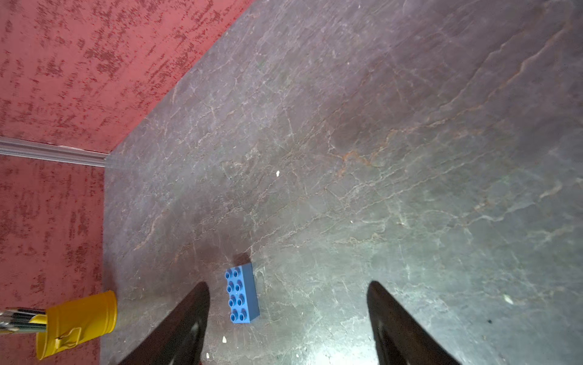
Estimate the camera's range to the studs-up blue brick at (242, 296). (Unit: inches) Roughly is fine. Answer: The depth is 10 inches.
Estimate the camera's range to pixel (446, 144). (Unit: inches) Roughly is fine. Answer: The depth is 7 inches.
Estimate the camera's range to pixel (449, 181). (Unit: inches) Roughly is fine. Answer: The depth is 7 inches.
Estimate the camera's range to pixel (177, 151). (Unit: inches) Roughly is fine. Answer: The depth is 17 inches.
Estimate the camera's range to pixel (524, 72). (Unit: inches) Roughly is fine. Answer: The depth is 6 inches.
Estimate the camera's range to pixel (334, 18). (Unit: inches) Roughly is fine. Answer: The depth is 10 inches.
